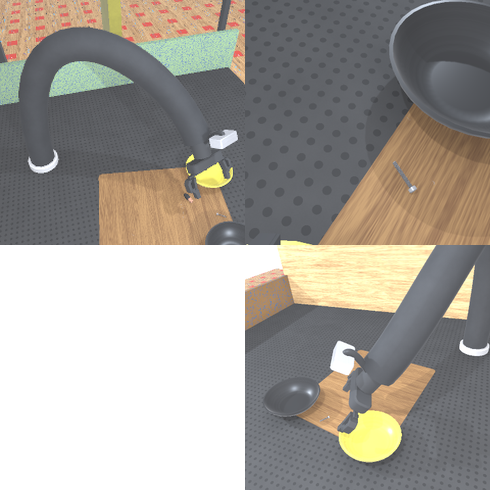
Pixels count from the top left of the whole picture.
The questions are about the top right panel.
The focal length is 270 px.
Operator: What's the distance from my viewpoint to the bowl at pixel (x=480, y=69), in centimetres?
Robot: Roughly 25 centimetres.
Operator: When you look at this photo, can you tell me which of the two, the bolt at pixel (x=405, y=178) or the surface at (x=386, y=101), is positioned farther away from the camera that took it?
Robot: The surface at (x=386, y=101) sits farther back.
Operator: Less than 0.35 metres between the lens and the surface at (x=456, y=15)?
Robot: yes
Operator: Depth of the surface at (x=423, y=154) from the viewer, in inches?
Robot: The camera is 8 inches from the surface at (x=423, y=154).
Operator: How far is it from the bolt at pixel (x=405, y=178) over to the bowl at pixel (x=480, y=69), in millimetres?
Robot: About 131 millimetres, straight-line.
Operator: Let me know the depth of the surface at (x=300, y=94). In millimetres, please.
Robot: I'd estimate 227 millimetres.
